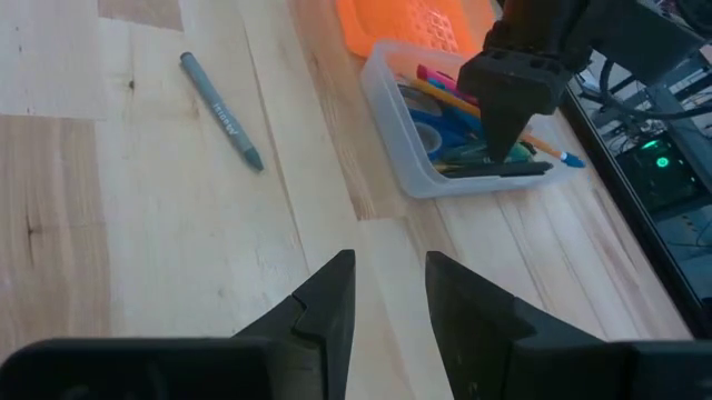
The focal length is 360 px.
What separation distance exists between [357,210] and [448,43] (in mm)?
271

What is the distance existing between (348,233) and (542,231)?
0.219 m

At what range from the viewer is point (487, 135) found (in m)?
0.288

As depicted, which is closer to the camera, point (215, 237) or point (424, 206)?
point (215, 237)

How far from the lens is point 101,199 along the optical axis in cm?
17.0

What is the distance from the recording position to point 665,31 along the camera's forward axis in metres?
0.212

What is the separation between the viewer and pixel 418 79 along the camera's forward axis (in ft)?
1.042

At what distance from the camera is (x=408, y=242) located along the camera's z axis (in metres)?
0.257

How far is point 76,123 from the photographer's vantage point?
17.9 cm

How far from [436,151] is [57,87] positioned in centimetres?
24.4

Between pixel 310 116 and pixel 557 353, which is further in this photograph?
pixel 310 116

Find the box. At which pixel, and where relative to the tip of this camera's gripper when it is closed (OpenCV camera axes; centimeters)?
(445,179), offset (5.1, -3.4, 14.5)

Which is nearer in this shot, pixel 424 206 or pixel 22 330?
pixel 22 330

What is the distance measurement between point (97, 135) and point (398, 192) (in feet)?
0.620

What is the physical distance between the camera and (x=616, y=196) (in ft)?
1.545

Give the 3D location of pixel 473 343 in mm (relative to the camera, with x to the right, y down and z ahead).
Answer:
(23, 29, 73)

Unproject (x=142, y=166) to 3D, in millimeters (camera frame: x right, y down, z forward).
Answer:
(-112, -19, 186)

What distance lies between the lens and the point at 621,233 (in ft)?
1.434
